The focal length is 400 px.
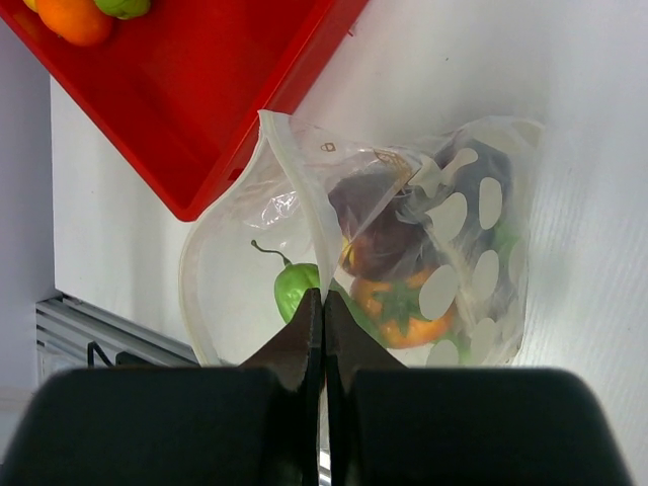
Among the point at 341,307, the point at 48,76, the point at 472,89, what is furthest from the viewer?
the point at 48,76

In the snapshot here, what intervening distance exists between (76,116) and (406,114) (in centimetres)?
47.5

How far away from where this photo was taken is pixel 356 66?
1.227 feet

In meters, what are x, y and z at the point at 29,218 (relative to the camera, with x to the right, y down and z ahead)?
(-0.478, -0.047, 0.629)

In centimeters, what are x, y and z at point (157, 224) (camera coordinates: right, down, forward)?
(-22.4, -3.0, 51.9)

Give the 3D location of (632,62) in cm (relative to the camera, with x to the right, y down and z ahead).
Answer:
(22.2, -13.5, 28.7)

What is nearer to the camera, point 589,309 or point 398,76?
point 589,309

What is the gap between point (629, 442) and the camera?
12.79 inches

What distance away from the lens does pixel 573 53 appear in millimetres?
301

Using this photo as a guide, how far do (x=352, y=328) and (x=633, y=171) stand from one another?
1.006ft

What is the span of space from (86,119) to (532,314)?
1.979 feet

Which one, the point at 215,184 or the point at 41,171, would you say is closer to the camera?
the point at 215,184

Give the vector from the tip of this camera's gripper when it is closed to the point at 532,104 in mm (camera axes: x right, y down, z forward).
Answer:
(167, -135, 169)

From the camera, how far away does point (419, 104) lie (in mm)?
355

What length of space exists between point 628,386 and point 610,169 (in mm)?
176

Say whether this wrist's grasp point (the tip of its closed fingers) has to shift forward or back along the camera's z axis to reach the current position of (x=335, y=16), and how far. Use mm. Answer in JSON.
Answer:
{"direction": "forward", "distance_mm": 174}

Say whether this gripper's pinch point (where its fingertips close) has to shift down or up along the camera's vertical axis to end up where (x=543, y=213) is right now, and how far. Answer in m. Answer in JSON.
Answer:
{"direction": "up", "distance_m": 0.048}

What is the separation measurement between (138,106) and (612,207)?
503 mm

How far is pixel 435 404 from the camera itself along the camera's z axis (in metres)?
0.032

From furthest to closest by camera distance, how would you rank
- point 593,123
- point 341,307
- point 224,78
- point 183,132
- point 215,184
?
1. point 183,132
2. point 224,78
3. point 215,184
4. point 593,123
5. point 341,307

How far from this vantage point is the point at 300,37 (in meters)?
0.314

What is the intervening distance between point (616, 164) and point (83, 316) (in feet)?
2.366

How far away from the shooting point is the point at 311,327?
0.104 metres

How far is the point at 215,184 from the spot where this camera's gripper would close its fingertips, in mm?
258

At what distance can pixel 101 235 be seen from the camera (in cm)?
57.2

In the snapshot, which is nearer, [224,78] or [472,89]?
[472,89]

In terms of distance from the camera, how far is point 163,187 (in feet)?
1.315
